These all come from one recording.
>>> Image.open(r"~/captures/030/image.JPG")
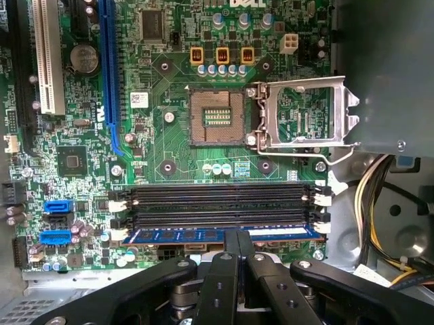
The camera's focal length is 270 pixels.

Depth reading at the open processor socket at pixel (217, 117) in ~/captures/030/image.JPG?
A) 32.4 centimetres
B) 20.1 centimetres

B) 20.1 centimetres

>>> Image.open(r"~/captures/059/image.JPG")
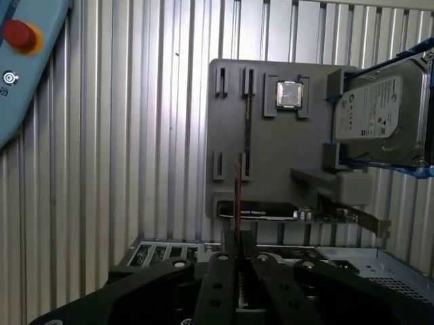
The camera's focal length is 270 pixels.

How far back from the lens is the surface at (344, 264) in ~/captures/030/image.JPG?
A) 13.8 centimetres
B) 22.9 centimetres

B) 22.9 centimetres

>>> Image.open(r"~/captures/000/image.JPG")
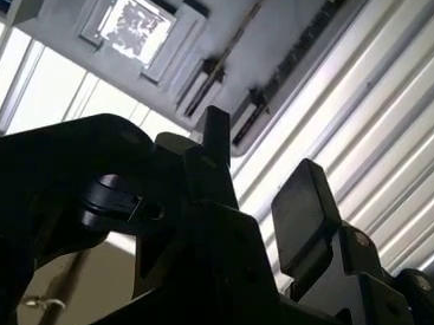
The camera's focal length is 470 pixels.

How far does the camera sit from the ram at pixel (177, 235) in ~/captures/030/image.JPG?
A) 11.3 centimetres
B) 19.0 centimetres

B) 19.0 centimetres

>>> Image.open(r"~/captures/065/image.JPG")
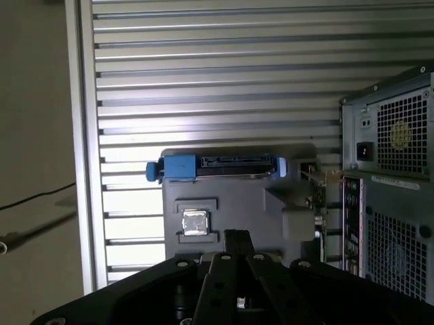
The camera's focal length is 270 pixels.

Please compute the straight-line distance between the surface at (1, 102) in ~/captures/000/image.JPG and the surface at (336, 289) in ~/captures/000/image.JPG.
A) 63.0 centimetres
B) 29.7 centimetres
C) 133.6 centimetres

B) 29.7 centimetres

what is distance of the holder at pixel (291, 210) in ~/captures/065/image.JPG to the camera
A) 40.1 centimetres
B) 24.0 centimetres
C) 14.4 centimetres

B) 24.0 centimetres

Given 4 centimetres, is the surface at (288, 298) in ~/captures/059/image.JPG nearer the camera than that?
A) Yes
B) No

B) No

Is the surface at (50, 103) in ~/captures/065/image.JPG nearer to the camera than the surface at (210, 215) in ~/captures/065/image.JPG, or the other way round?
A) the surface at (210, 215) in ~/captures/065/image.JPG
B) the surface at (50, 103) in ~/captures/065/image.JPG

A) the surface at (210, 215) in ~/captures/065/image.JPG

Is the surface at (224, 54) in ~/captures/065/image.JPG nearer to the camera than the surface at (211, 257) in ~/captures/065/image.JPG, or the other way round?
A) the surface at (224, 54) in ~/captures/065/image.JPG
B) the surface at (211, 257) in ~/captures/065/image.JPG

B) the surface at (211, 257) in ~/captures/065/image.JPG

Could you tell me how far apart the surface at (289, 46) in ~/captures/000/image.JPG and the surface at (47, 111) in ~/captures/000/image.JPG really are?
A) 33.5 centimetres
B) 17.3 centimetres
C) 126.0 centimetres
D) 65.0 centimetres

B) 17.3 centimetres

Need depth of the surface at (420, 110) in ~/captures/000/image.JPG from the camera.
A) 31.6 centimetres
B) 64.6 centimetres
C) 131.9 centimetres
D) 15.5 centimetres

A) 31.6 centimetres

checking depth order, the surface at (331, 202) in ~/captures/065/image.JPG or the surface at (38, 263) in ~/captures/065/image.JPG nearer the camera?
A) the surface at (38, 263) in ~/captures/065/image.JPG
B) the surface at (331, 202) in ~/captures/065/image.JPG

B) the surface at (331, 202) in ~/captures/065/image.JPG

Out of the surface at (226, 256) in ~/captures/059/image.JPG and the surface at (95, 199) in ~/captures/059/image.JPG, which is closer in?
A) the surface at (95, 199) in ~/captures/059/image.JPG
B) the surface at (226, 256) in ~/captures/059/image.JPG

B) the surface at (226, 256) in ~/captures/059/image.JPG

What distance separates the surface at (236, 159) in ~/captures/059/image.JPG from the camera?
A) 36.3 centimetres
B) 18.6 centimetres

A) 36.3 centimetres

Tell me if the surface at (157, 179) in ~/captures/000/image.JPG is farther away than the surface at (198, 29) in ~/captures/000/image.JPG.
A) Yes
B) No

B) No

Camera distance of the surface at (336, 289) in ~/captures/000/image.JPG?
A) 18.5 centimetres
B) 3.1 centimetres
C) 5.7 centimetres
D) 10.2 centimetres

D) 10.2 centimetres

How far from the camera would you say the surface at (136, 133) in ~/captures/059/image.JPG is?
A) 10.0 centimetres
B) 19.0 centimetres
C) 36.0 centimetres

C) 36.0 centimetres

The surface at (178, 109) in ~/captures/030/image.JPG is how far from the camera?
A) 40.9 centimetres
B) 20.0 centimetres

B) 20.0 centimetres

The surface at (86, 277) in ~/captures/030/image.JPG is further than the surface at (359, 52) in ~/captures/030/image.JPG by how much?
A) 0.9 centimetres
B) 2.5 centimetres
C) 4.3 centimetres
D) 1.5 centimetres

C) 4.3 centimetres

